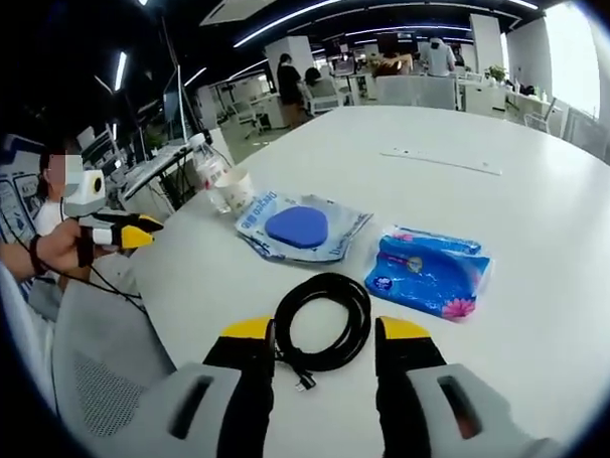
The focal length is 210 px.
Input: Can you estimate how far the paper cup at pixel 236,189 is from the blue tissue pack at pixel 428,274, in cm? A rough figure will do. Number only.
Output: 32
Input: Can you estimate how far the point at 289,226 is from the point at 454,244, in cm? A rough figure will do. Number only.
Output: 24
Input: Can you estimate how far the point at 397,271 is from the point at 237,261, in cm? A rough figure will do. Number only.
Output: 23
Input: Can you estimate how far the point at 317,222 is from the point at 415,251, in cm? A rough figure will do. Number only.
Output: 15
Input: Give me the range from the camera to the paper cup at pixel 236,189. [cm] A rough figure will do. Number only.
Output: 35
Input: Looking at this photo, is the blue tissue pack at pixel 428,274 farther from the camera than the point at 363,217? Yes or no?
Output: no
